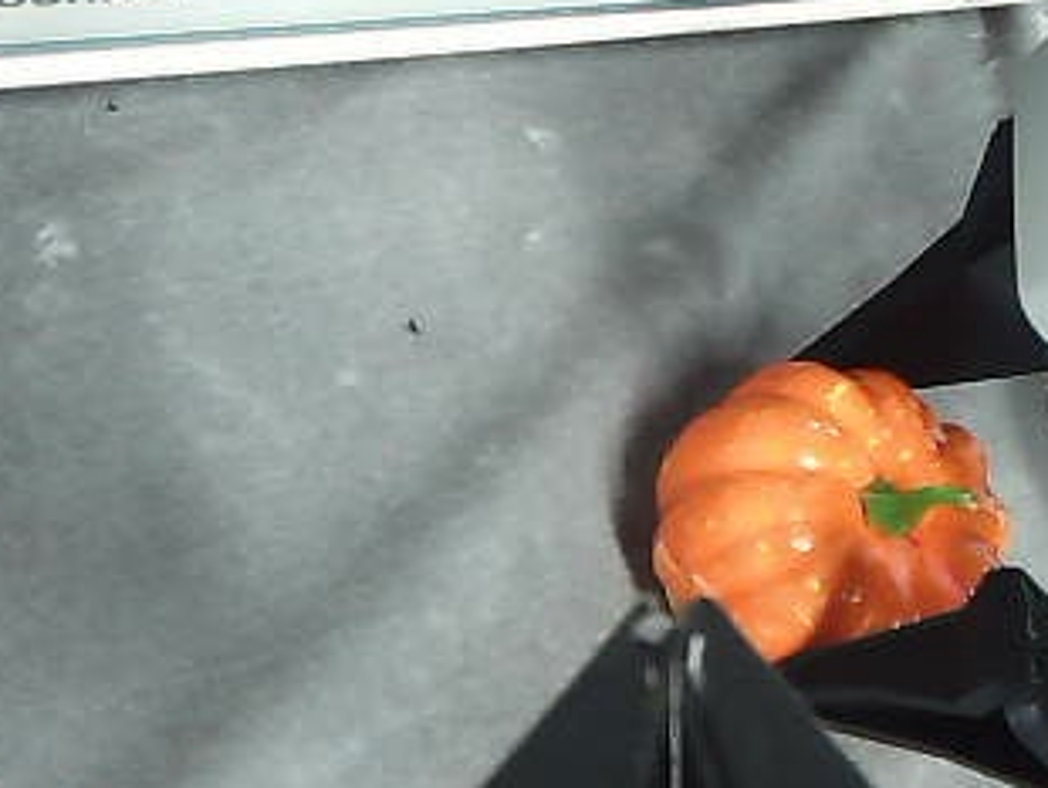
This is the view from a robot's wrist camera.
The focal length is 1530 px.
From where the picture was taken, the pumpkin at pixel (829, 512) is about 12.9 in away.
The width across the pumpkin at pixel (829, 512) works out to 3.1 in.
